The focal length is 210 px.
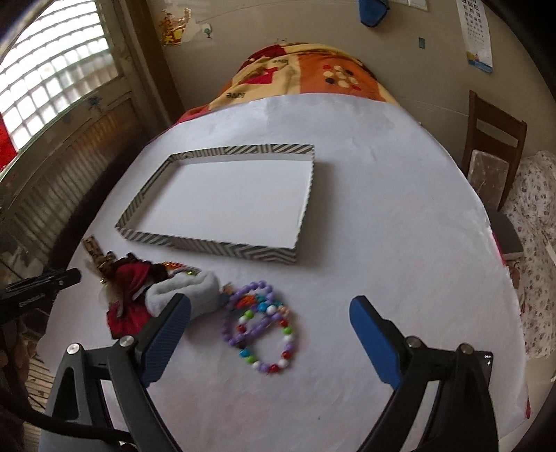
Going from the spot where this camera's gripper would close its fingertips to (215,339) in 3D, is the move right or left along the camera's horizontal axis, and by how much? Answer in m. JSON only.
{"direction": "left", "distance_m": 0.062}

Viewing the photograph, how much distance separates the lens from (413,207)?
0.919ft

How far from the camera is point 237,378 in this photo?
0.188m

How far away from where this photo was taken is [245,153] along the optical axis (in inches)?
15.78

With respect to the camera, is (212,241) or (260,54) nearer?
(212,241)

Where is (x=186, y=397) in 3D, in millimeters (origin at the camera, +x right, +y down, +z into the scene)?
(-92, 180, 177)

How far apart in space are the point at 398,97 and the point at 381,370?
90.9cm

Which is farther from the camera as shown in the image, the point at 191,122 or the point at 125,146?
the point at 125,146

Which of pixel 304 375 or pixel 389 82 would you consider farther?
pixel 389 82

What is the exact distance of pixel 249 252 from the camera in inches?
10.00

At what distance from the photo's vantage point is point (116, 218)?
1.293 feet

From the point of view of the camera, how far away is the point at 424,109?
57.0 centimetres

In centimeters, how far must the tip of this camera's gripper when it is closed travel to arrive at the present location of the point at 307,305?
11.3

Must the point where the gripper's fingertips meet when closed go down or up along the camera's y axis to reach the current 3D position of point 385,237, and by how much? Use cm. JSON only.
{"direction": "up", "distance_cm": 3.6}

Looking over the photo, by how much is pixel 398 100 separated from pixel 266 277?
2.762 ft

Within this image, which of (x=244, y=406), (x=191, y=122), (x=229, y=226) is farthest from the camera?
(x=191, y=122)

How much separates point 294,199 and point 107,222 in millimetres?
422

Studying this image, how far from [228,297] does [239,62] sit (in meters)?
0.845

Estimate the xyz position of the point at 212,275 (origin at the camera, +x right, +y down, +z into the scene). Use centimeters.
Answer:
(-6.1, 4.1, 22.5)

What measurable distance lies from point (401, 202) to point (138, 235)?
1.409 feet

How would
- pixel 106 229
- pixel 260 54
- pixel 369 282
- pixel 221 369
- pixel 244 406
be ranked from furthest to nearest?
pixel 260 54
pixel 106 229
pixel 369 282
pixel 221 369
pixel 244 406

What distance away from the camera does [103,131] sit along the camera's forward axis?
47.9 cm

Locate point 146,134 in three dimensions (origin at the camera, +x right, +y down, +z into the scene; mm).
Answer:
(-491, -416, 680)

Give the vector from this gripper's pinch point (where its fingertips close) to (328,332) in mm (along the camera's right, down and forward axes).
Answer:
(62, 64, 74)

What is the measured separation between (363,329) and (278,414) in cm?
15.4

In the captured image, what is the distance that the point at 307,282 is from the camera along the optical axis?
0.795 ft

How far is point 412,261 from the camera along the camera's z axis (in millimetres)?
230
